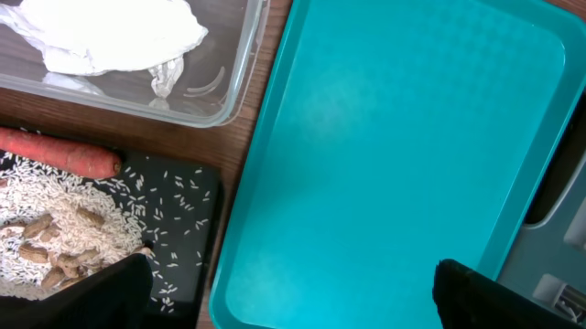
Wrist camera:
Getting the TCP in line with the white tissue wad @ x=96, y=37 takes 15 centimeters left and 6 centimeters up.
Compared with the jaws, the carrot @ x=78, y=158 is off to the left.
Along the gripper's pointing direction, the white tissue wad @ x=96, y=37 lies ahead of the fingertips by 17 centimeters.
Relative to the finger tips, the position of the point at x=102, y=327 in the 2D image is lower.
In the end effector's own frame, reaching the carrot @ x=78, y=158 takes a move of 18 centimeters left, 3 centimeters down and 15 centimeters forward.
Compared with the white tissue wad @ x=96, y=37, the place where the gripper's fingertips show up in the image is lower.
